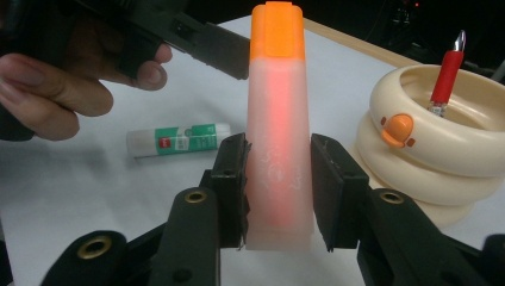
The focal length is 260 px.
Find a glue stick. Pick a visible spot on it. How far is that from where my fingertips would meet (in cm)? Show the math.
Where the fingertips would meet: at (272, 157), depth ~ 11.2 cm
Glue stick: at (278, 169), depth ~ 8.2 cm
Ahead = object depth - fingertip depth = 8.2 - 11.2 = -3.0 cm
Right of the fingertips ~ -0.1 cm
Down from the fingertips ~ 0.2 cm
Distance = sqrt(ahead**2 + right**2 + down**2) = sqrt((-3.0)**2 + (-0.1)**2 + 0.2**2) = 3.0 cm
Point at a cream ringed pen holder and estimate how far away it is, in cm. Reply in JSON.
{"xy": [430, 156], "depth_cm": 15.6}
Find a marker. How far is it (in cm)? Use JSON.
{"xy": [453, 57], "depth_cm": 19.0}
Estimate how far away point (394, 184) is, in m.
0.183
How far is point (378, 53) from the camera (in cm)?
48.9
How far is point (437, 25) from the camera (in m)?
1.577
